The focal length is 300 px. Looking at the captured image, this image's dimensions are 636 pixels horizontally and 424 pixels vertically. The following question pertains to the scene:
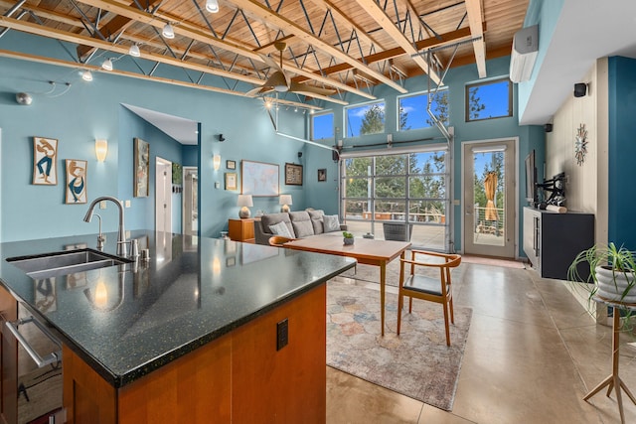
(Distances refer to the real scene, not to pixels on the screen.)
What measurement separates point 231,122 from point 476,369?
6.42 metres

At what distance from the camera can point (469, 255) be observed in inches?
253

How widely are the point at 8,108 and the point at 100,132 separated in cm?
103

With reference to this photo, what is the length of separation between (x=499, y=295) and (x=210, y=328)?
13.5ft

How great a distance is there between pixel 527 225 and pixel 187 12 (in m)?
5.70

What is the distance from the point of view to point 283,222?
5.70 meters

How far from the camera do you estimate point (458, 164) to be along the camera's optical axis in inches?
257

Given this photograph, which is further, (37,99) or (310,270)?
(37,99)

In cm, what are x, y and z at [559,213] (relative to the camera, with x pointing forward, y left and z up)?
(325, -262, -2)

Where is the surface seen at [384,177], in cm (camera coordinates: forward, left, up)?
(756, -167, 88)

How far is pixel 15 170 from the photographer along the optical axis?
3850 mm

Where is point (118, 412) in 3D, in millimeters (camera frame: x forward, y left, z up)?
(689, 459, -462)

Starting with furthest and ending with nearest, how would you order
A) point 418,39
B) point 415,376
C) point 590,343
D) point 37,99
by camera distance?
point 418,39
point 37,99
point 590,343
point 415,376

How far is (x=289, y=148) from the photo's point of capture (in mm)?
8336

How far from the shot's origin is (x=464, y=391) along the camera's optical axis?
2.01 metres

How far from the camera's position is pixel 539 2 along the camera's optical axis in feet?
10.5

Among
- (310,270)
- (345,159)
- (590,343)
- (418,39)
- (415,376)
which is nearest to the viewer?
(310,270)

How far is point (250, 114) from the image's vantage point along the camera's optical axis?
7.25 meters

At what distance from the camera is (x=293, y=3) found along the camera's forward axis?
13.2 ft

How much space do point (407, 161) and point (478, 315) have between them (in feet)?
15.1

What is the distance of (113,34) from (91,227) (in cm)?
289

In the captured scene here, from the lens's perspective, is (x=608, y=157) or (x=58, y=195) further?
(x=58, y=195)

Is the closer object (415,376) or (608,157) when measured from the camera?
(415,376)
